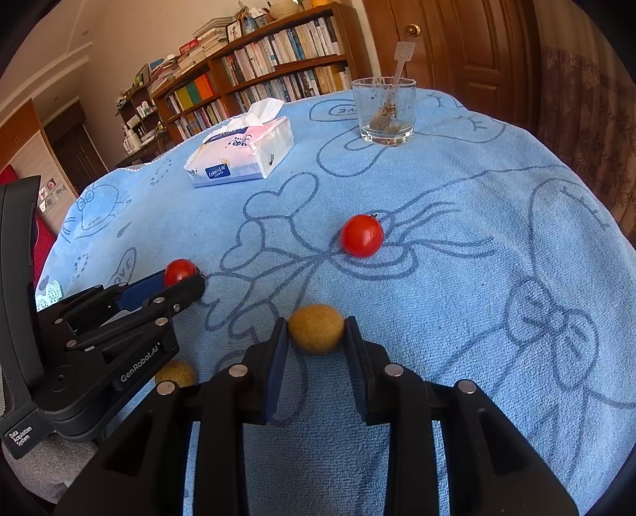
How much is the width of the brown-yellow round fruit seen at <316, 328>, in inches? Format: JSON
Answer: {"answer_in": 1.1}
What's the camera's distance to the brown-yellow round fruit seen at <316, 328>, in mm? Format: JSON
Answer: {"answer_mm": 110}
